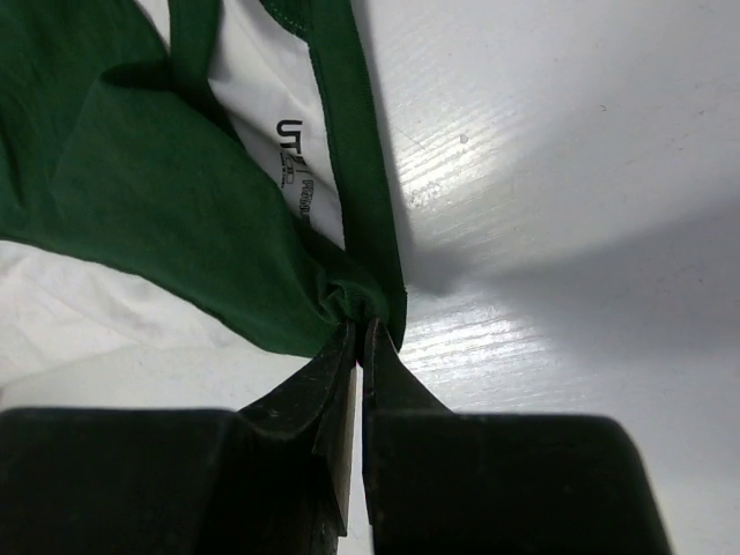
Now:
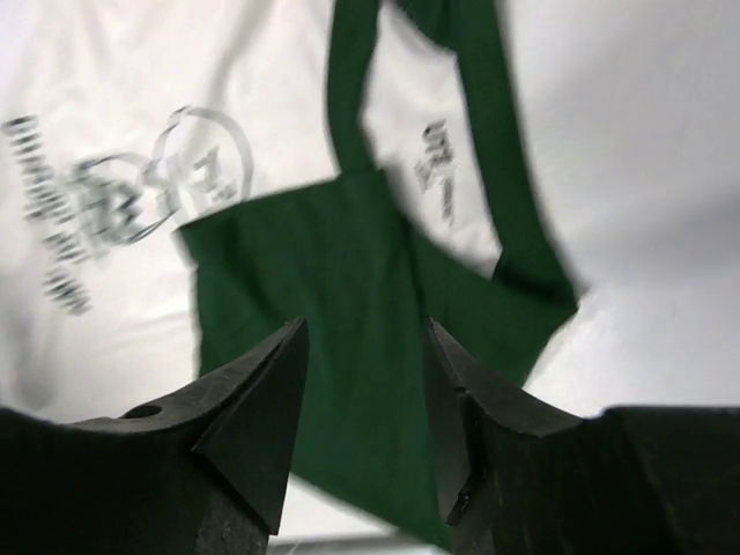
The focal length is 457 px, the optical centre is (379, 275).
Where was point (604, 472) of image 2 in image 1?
on the gripper
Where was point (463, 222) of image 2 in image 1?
hidden
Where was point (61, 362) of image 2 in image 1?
out of view
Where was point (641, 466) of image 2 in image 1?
on the gripper
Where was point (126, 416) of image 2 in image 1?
on the gripper
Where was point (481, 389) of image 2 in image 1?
on the gripper
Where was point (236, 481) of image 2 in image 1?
on the gripper
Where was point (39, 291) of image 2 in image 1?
out of view
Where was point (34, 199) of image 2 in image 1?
out of view
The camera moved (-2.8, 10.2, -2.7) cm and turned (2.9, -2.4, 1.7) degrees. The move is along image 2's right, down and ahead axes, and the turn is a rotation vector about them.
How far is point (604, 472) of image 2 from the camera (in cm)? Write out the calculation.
Same point in image 1: it moves with the camera, so can't triangulate
Depth: about 3.5 cm
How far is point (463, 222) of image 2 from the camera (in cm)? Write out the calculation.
Same point in image 1: hidden, so can't triangulate
Depth: about 23.0 cm
